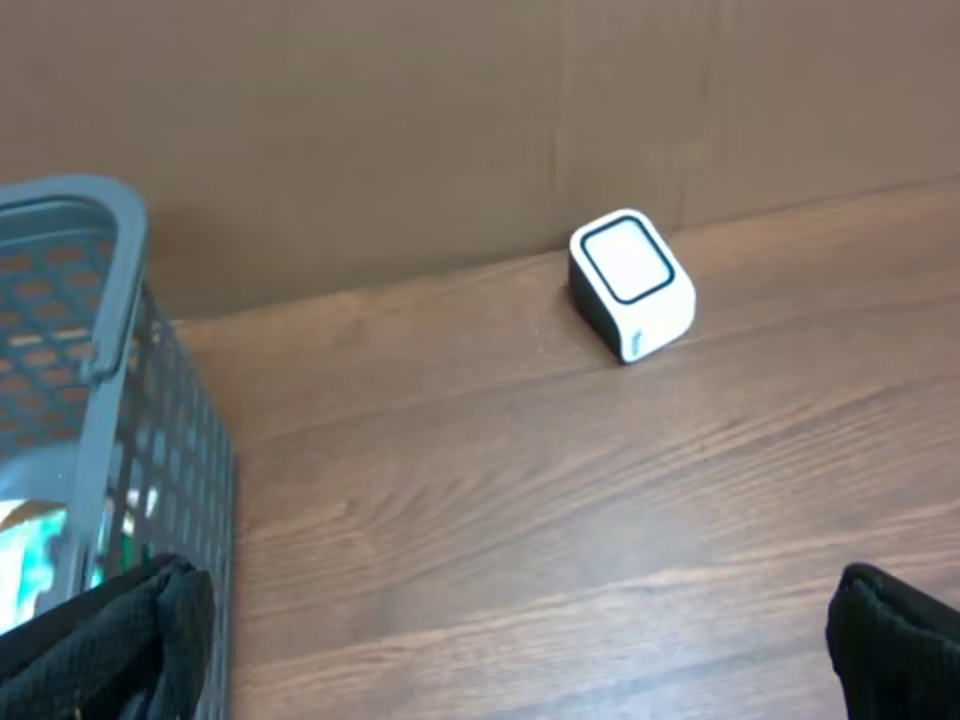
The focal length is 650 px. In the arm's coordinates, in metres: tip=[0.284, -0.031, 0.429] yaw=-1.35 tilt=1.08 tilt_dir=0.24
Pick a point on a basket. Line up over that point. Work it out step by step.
Basket: pixel (113, 217)
Where the gripper would land: below the image
Offset right in the image ≈ -0.245 m
Offset up in the image ≈ 0.269 m
Image right, in the arm's axes = (cos(yaw), sin(yaw)) = (cos(-1.35), sin(-1.35)) = (0.219, -0.976)
Image up, in the arm's axes = (-sin(yaw), cos(yaw)) = (0.976, 0.219)
Move = offset right × image right + offset up × image up = -0.245 × (0.219, -0.976) + 0.269 × (0.976, 0.219) = (0.209, 0.298) m
New position = tip + move = (0.284, -0.031) + (0.209, 0.298) = (0.493, 0.267) m
Distance to move = √(0.209² + 0.298²) = 0.364 m
Lined up already (within 0.02 m)? 0.364 ≥ 0.02, so no
